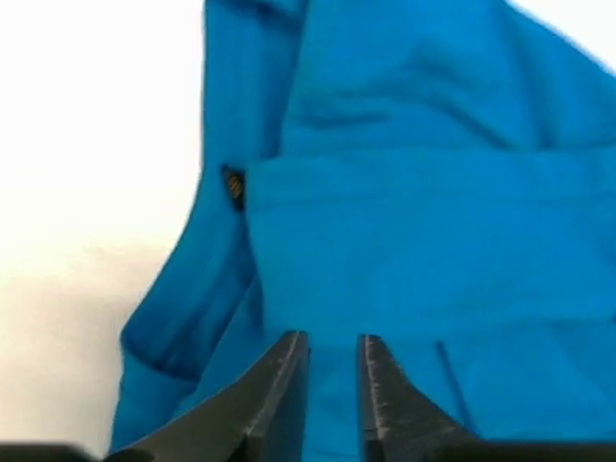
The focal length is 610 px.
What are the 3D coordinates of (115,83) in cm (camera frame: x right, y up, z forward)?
(-7.1, 5.4, 23.7)

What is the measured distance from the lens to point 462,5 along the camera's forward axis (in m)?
0.239

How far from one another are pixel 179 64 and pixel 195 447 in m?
0.186

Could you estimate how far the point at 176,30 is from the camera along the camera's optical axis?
23.6 cm

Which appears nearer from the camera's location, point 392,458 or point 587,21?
point 392,458

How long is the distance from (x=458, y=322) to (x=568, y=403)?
0.072m

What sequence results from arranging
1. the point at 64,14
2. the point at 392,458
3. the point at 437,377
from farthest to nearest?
the point at 437,377 → the point at 64,14 → the point at 392,458

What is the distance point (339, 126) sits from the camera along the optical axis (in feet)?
0.803

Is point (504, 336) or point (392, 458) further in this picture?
point (504, 336)

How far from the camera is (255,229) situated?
0.796ft

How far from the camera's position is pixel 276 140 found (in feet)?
0.795

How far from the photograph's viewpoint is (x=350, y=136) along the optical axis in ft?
0.807

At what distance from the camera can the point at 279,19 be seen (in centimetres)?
23.6

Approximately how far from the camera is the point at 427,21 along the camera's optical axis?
238mm

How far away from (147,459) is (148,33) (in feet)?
0.640

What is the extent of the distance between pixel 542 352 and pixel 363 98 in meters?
0.139

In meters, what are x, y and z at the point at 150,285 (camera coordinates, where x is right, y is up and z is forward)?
(-0.063, -0.022, 0.251)

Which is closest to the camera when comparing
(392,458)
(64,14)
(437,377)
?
(392,458)

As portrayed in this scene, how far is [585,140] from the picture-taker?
25.2cm

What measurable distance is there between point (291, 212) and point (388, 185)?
40 mm

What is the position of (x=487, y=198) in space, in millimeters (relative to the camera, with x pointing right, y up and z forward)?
(75, 14, 252)

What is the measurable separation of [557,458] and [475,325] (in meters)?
0.238
